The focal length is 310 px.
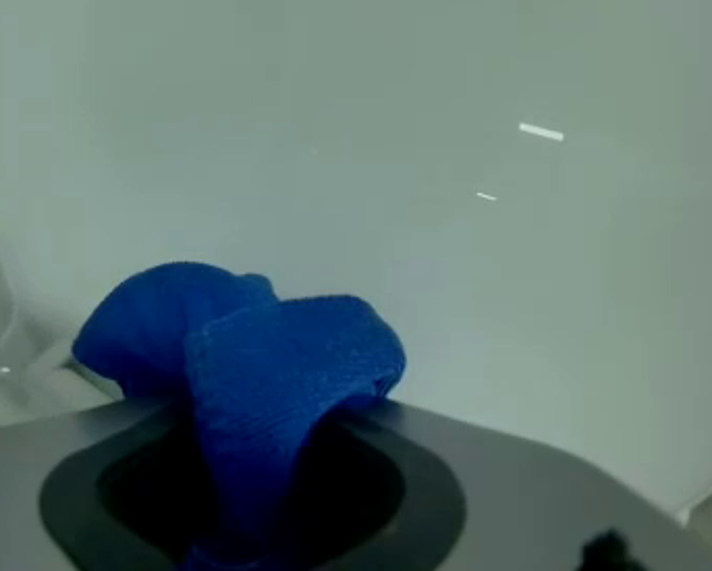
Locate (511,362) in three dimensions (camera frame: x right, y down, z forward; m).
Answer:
(0.062, 0.031, 0.128)

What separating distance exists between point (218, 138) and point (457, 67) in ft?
0.32

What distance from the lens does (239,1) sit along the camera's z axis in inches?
3.59

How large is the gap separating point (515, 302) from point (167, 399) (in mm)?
125

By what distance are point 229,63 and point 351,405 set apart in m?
0.13

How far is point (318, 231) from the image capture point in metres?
0.12

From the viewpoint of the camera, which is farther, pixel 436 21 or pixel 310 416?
pixel 436 21

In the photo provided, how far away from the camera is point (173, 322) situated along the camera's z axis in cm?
9.2

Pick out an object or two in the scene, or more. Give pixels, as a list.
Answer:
- bunched blue cloth [239,372]

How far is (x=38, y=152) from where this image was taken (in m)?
0.10

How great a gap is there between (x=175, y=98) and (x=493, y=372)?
0.574 ft

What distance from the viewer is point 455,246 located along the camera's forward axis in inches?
4.79

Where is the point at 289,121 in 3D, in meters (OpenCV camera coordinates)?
(-0.023, -0.063, 0.109)

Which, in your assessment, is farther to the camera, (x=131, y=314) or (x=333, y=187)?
(x=333, y=187)

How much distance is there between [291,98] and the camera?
4.14 inches

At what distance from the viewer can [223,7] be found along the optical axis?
0.298ft

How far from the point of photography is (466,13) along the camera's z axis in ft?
0.32
